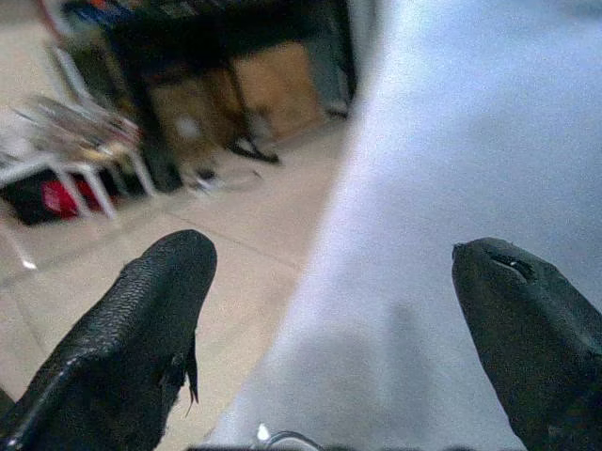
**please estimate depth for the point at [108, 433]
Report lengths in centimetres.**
6.0 centimetres

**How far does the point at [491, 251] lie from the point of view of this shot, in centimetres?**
8.7 centimetres

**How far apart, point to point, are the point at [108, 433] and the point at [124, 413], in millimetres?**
3 millimetres

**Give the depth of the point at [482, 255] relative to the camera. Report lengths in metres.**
0.088 metres

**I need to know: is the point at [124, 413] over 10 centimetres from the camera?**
no

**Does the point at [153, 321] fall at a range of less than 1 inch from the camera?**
no

